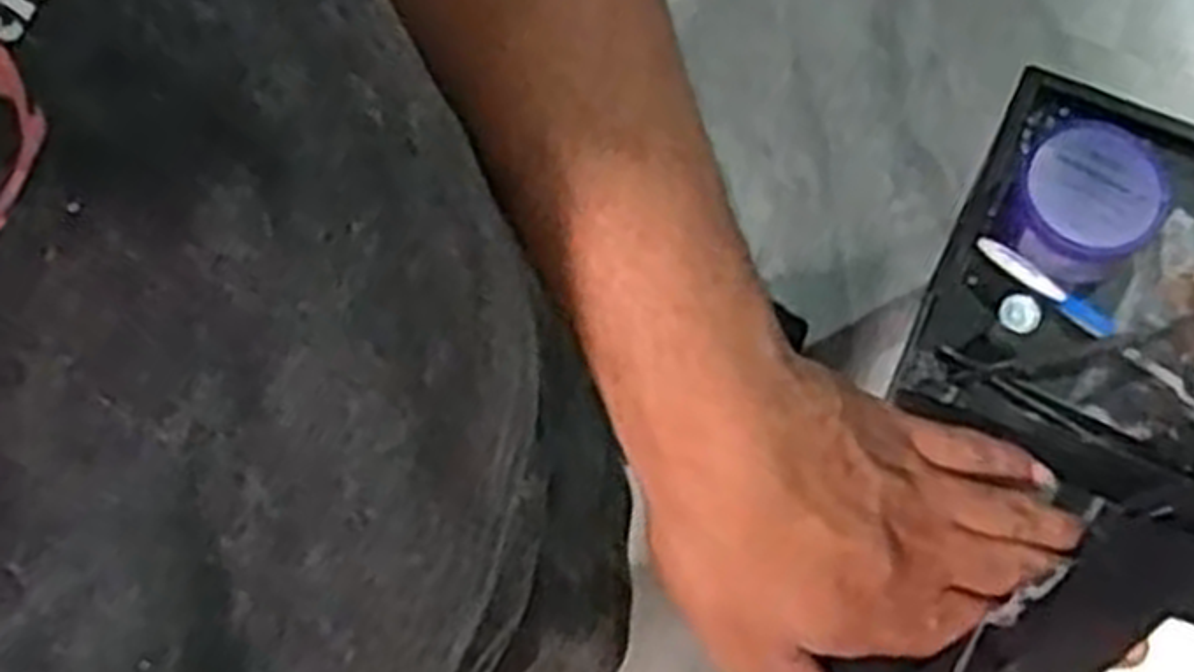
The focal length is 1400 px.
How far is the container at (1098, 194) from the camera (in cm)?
92.5
